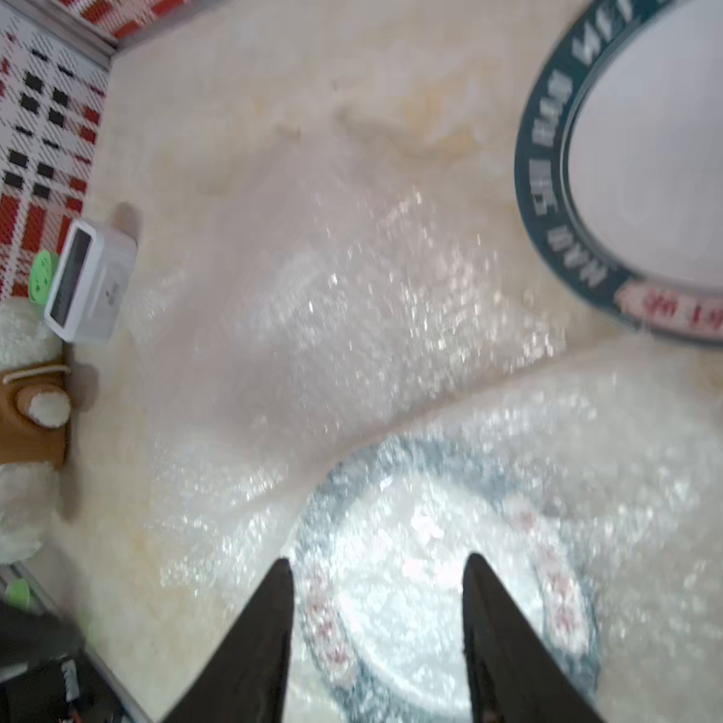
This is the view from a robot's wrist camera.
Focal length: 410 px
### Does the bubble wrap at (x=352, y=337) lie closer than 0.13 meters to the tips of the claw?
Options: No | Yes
No

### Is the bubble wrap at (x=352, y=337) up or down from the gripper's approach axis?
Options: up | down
down

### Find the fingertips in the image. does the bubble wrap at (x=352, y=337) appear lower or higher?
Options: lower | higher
higher

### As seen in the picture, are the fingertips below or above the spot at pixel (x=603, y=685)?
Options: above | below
above

